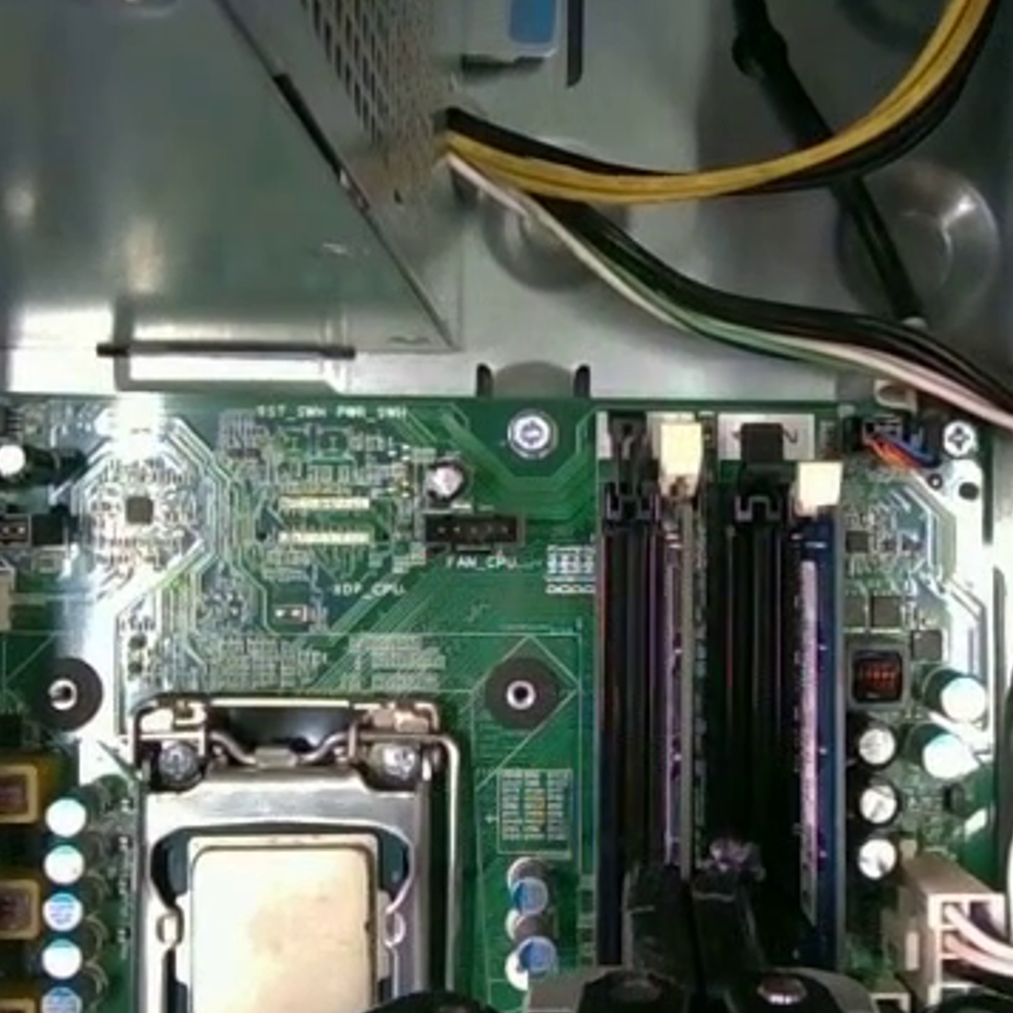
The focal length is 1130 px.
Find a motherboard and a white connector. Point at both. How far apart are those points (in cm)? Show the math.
Motherboard: at (160, 730), depth ≈ 18.1 cm
White connector: at (937, 886), depth ≈ 17.0 cm
Difference across the image ≈ 12.4 cm
Depth difference = 18.1 - 17.0 = 1.1 cm
Straight-line distance = sqrt(difference across the image^2 + depth difference^2) = sqrt(12.4^2 + 1.1^2) = 12.4 cm
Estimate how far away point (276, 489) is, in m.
0.187
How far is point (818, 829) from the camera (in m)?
0.170
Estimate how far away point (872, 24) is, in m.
0.206
